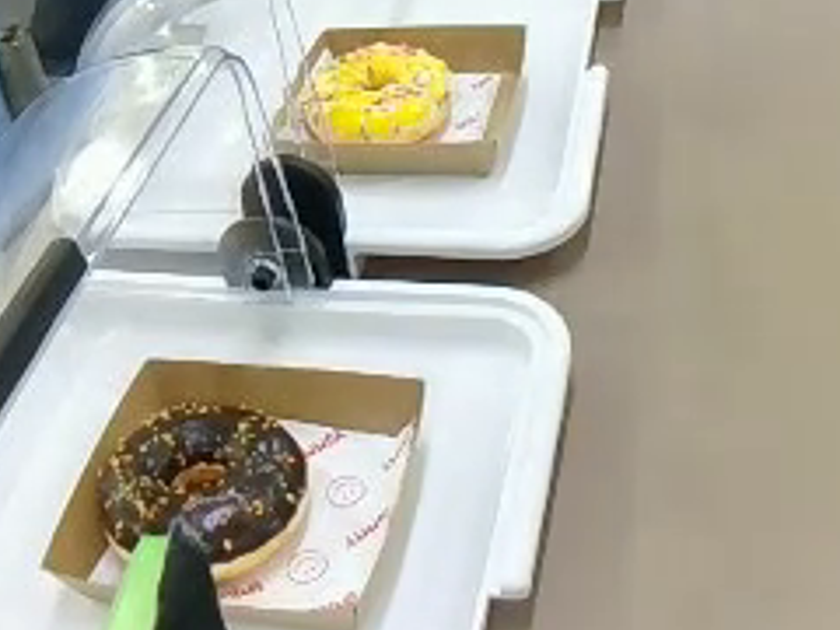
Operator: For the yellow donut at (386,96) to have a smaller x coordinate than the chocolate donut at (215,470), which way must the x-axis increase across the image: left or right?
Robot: Left
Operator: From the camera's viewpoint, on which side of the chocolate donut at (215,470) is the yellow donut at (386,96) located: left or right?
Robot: Right
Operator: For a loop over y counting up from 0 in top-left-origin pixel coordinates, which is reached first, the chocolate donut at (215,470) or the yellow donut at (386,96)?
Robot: The yellow donut
